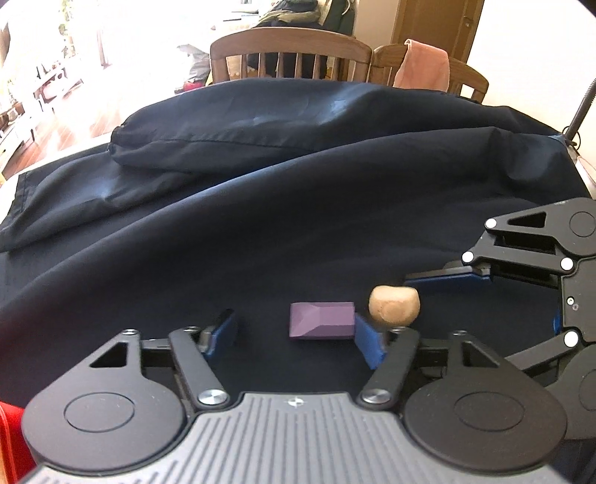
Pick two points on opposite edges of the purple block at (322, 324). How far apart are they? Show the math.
True size ≈ 2.0 cm
Edge pixels: (322, 302), (322, 338)
Size in the image = 338 - 302 = 36 px
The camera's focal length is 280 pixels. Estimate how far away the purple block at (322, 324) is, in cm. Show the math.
Depth = focal length * true size / size in the image = 280 * 2.0 / 36 = 15.6 cm
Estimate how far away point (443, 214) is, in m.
0.21
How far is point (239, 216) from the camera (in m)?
0.16
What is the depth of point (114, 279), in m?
0.14
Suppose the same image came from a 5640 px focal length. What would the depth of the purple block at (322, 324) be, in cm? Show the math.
Depth = focal length * true size / size in the image = 5640 * 2.0 / 36 = 313.3 cm
